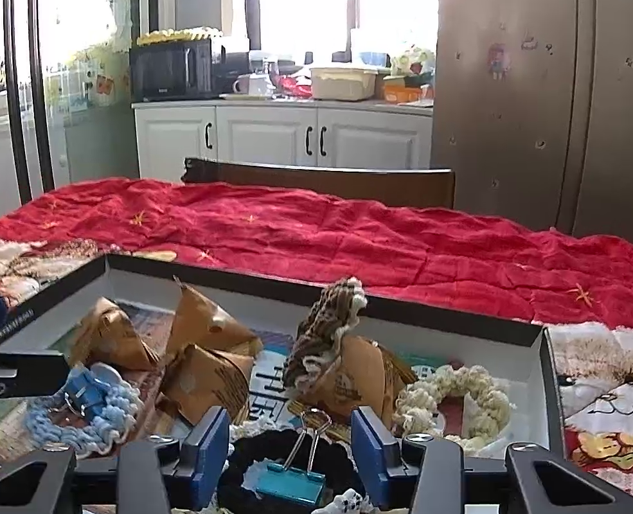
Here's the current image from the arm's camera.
Measured from the camera, the closer of pixel column 165, row 108 and pixel column 571, row 325 is pixel column 571, row 325.
Looking through the camera, pixel column 235, row 12 is about 215 cm away.
The range from the camera to pixel column 594, row 96 is 111 cm.
Pixel column 571, row 325 and pixel column 165, row 108 are 201 cm apart.
